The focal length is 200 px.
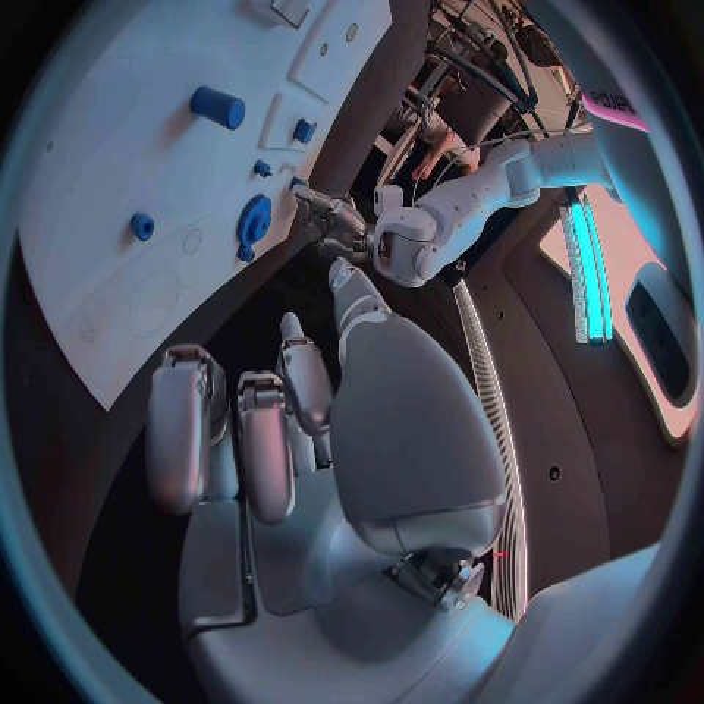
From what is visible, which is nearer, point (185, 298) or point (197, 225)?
point (197, 225)

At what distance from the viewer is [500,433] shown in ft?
3.811

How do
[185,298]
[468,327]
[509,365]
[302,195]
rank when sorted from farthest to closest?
[468,327] > [509,365] > [302,195] > [185,298]

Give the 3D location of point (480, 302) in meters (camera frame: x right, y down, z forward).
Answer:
(1.620, -0.482, 2.052)

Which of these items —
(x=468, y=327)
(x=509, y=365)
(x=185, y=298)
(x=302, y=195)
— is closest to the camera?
(x=185, y=298)

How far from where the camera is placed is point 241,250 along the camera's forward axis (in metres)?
0.237

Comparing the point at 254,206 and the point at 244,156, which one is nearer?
the point at 244,156

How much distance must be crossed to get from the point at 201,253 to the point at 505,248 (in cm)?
306.2

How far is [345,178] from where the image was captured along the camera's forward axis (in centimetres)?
51.5

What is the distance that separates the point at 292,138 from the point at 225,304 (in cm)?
23.4

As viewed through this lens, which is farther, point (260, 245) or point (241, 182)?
point (260, 245)

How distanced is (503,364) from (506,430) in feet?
1.712

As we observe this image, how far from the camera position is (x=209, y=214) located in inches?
5.92

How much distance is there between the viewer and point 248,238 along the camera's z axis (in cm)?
22.6

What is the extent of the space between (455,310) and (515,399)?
1.346m

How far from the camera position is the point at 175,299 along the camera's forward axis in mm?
163

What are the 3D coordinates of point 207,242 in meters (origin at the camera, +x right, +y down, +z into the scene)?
(-0.151, -0.096, 0.171)

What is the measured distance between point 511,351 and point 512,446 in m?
0.722

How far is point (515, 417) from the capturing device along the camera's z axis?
1116mm

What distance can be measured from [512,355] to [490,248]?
1.645 meters

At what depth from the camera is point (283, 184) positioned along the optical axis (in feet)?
0.811

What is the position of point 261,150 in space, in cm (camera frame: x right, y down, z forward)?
(-9.3, -17.7, 16.1)

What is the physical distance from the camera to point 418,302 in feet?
5.923
